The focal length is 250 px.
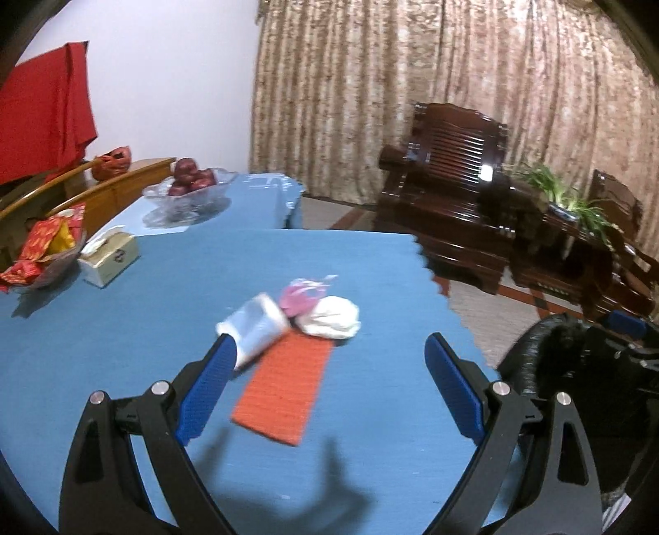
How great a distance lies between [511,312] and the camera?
1087mm

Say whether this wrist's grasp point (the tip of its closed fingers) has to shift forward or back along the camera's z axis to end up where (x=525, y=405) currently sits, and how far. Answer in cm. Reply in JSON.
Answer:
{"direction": "back", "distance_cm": 7.9}

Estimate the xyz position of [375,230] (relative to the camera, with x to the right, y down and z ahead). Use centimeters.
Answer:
(24.7, -21.8, 137.7)

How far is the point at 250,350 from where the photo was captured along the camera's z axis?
23.2 cm

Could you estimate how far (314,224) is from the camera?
5.905 ft

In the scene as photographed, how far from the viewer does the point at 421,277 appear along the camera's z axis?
41.8 centimetres

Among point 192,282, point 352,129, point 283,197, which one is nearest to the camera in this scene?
point 192,282

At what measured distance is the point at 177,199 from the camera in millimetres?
490

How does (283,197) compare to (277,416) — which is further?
(283,197)

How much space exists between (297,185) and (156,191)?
0.584 metres

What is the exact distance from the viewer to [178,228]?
1.746 ft

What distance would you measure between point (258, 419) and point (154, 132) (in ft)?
6.180

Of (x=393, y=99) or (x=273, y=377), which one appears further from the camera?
(x=393, y=99)

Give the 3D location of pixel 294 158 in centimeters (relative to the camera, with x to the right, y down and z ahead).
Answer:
(-34.6, -105.2, 220.8)

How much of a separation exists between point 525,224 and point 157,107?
2653 mm

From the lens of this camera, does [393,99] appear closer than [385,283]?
No

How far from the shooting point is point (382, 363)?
26.9 centimetres

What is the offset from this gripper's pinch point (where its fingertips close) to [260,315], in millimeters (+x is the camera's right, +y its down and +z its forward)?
(-71, 10, 114)

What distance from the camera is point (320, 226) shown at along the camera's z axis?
177.4 cm

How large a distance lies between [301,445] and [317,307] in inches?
5.88

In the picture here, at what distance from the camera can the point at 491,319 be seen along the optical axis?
1041mm

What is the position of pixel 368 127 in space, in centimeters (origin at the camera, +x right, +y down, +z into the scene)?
(31.6, -118.9, 186.6)

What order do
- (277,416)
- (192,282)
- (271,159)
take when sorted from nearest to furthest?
(277,416), (192,282), (271,159)

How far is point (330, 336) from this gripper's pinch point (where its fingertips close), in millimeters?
149

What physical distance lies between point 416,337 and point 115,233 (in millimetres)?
560

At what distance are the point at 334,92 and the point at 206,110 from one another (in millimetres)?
1088

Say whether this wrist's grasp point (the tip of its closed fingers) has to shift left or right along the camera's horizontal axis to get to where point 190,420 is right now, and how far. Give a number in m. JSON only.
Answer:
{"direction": "left", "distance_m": 0.044}
